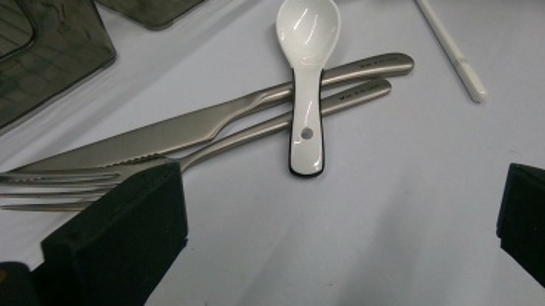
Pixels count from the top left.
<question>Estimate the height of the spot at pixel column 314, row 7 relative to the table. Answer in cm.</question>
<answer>~1.9cm</answer>
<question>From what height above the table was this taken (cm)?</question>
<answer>~13.9cm</answer>
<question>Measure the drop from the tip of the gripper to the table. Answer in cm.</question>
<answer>~4.2cm</answer>
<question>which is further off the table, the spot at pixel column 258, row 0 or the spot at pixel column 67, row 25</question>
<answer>the spot at pixel column 67, row 25</answer>
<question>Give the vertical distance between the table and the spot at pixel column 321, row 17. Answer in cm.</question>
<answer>~1.6cm</answer>
